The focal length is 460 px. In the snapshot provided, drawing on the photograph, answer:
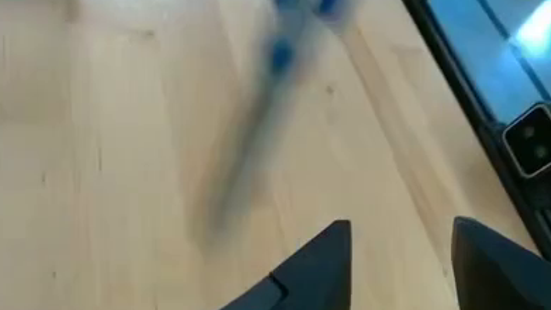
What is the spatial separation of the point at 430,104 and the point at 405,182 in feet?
0.286

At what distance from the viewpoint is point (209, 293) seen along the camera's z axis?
21.3 centimetres

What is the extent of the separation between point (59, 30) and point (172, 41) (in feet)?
0.196

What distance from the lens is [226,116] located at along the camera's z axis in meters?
0.273

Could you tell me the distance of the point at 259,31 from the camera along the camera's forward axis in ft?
1.066

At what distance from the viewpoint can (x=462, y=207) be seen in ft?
0.958

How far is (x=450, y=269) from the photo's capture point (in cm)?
8.0

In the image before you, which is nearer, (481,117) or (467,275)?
(467,275)

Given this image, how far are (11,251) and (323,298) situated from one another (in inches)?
6.99

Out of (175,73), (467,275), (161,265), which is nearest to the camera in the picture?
(467,275)

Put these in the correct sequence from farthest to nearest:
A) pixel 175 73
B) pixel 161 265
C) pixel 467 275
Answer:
pixel 175 73
pixel 161 265
pixel 467 275

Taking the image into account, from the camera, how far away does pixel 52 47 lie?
0.865ft

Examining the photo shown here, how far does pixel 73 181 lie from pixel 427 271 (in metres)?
0.191

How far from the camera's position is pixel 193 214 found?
0.765 feet

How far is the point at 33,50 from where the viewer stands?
0.848ft

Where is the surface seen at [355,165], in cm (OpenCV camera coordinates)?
(5.1, 0.7, 28.3)

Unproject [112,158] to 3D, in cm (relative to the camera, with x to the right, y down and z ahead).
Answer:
(-7.8, 0.2, 23.7)

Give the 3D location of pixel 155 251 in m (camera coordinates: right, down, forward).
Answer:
(-0.053, 0.044, 0.217)

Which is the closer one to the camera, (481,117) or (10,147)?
(10,147)

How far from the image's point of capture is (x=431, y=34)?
0.399 metres

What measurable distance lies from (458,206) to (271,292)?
0.256 metres

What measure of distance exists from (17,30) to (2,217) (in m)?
0.109

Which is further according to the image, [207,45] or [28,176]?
[207,45]
